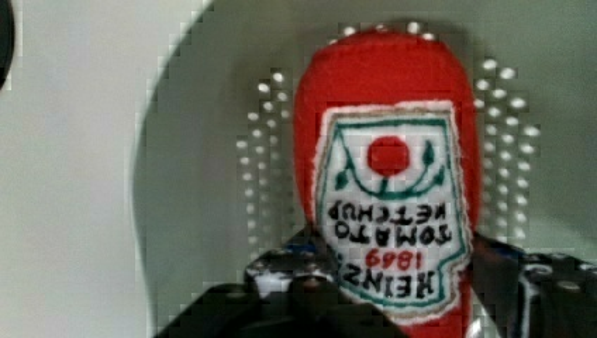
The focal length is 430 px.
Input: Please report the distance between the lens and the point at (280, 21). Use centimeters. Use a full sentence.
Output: The distance from the camera to the point at (280, 21) is 17.7 cm.
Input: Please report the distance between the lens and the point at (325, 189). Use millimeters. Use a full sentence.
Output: The distance from the camera to the point at (325, 189) is 147 mm.
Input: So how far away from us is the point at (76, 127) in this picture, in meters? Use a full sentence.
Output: Relative to the camera, the point at (76, 127) sits at a depth of 0.177 m.
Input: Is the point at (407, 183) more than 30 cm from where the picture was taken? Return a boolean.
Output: false
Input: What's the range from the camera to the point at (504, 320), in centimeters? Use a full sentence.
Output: Measured from the camera, the point at (504, 320) is 12.9 cm away.
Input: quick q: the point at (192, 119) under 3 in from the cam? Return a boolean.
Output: false
